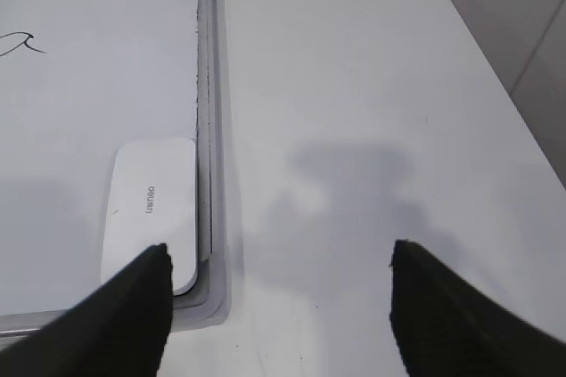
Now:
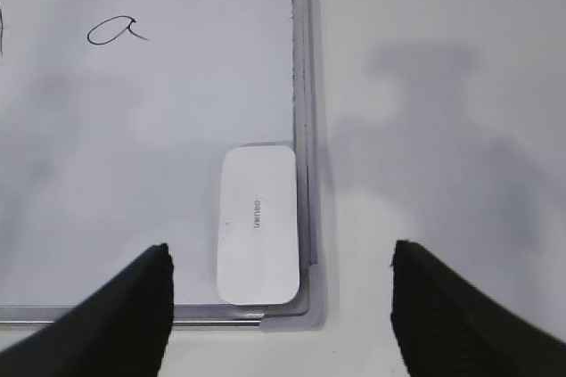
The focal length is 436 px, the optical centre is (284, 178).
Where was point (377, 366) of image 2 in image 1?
[285, 357]
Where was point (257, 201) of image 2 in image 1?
[151, 187]
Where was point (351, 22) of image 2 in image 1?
[255, 38]
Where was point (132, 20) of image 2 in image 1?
[29, 36]
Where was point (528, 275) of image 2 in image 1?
[433, 251]
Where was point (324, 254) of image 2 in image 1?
[228, 246]
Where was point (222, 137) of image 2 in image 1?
[119, 138]
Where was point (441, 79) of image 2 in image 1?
[341, 84]
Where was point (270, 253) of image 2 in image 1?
[163, 238]
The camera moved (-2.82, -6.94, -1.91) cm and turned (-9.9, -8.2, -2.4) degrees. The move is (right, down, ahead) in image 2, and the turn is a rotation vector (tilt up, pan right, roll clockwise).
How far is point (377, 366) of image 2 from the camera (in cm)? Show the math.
Match in image 1: (285, 357)
Lens distortion: small
Corrected for the turn = (285, 357) rotated by (9.9, 8.2, 2.4) degrees = (341, 276)
Disparity in y = 276 - 366 = -90 px
Pixels from centre = 276 - 178 = 98 px
Depth = (focal length * move down - pixels from centre * move ahead) / disparity = (436 * (-6.94) - 98 * (-1.91)) / (-90) = (-3025.84 - (-187.18)) / (-90) = -2838.66 / (-90) = 31.5 cm
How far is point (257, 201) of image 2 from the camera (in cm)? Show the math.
Match in image 1: (151, 187)
Lens distortion: small
Corrected for the turn = (151, 187) rotated by (9.9, 8.2, 2.4) degrees = (217, 108)
Disparity in y = 108 - 201 = -93 px
Pixels from centre = 108 - 178 = -70 px
Depth = (focal length * move down - pixels from centre * move ahead) / disparity = (436 * (-6.94) - (-70) * (-1.91)) / (-93) = (-3025.84 - 133.7) / (-93) = -3159.54 / (-93) = 34.0 cm
